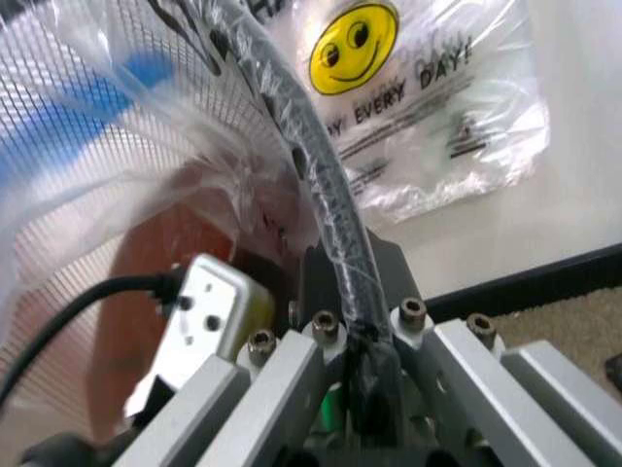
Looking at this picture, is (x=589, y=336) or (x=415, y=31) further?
(x=589, y=336)

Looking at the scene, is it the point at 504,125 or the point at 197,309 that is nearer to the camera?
the point at 197,309

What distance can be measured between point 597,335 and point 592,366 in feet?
0.123

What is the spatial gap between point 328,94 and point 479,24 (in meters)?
0.162

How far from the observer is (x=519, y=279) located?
0.444 m

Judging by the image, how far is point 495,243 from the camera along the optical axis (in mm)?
435

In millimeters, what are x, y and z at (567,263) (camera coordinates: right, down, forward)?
(348, 27, 420)

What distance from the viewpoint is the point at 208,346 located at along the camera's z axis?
0.141 m

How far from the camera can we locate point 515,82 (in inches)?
12.10

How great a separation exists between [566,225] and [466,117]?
197 mm

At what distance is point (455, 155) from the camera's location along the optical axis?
354 mm

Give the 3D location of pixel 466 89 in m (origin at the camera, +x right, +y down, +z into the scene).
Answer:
(0.164, -0.114, 0.327)

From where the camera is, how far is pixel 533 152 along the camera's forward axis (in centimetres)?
31.1

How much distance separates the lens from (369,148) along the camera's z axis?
0.389 metres

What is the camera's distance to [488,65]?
0.312 metres

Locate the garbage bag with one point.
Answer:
(107,146)

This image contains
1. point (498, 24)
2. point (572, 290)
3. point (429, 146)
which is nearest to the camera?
point (498, 24)

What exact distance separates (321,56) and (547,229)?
0.338m
